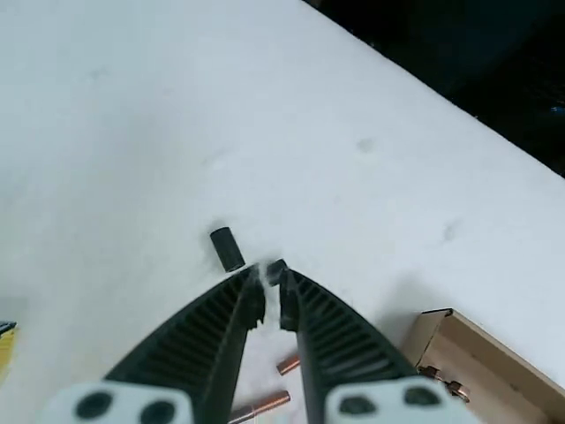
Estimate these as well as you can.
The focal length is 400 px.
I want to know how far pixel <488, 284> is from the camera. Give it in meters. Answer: around 0.343 meters
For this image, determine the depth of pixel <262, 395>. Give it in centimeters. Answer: around 29.8 centimeters
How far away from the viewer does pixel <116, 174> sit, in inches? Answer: around 13.1 inches
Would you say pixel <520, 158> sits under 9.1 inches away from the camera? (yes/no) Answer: no
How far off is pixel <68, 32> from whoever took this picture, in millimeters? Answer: around 365 millimeters
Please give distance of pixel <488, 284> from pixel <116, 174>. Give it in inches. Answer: around 12.9 inches
